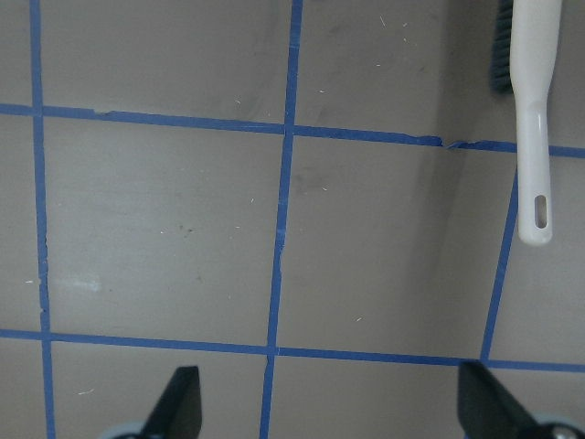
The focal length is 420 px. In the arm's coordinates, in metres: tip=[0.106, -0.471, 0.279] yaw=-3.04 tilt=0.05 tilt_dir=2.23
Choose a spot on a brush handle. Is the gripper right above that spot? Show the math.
Brush handle: pixel (535, 17)
Spot straight below the gripper: (301, 237)
Error right in the picture: about 0.196 m
Error up in the picture: about 0.193 m
Picture right, in the arm's axes = (cos(yaw), sin(yaw)) = (cos(-3.04), sin(-3.04)) = (-0.995, -0.101)
Picture up, in the arm's axes = (-sin(yaw), cos(yaw)) = (0.101, -0.995)
Move = error right * picture right + error up * picture up = 0.196 * (-0.995, -0.101) + 0.193 * (0.101, -0.995) = (-0.176, -0.212) m
New position = tip + move = (0.106, -0.471) + (-0.176, -0.212) = (-0.070, -0.683) m
Length of the move = sqrt((-0.176)^2 + (-0.212)^2) = 0.276 m
Lined up (within 0.02 m)? 0.276 >= 0.02, so no
